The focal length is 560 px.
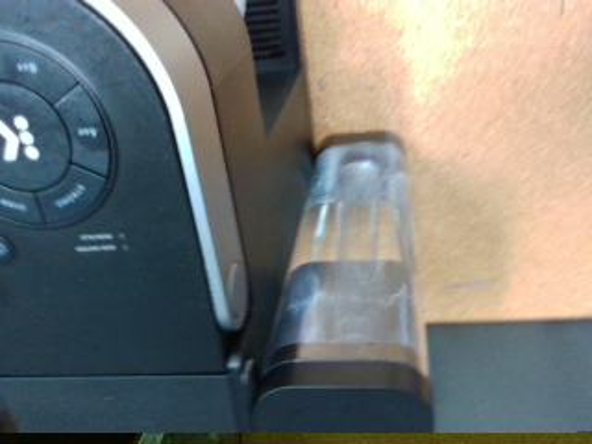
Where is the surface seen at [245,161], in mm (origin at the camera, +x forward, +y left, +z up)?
(256, 27, 27)

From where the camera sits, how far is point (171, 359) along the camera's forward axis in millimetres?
234

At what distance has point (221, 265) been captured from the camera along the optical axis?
214 millimetres

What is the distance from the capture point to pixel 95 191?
0.648ft

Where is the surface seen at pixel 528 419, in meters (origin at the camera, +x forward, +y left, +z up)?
(0.479, -0.187, -0.166)

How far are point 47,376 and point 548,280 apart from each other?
1.511 ft

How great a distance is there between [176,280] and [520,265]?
16.49 inches

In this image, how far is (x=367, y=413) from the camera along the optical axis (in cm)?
23.6

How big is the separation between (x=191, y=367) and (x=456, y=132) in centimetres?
34.0

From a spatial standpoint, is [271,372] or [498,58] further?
[498,58]

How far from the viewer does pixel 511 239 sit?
53.4cm

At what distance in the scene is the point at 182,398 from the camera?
0.243 m

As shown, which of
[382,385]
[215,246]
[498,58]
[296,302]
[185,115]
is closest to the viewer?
[185,115]

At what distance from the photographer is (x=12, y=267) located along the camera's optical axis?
218 millimetres

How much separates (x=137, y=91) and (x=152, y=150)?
20 mm

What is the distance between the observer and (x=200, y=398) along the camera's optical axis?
9.52 inches

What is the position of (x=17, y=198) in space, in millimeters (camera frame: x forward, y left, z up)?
(202, 102, 8)

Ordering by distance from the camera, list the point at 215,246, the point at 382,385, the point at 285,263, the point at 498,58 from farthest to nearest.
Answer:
the point at 498,58 → the point at 285,263 → the point at 382,385 → the point at 215,246

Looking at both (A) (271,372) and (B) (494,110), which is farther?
(B) (494,110)

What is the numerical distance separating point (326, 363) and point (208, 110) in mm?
118

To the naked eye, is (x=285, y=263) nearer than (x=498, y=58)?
Yes

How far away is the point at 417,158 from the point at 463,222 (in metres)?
0.080

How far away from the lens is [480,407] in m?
0.496
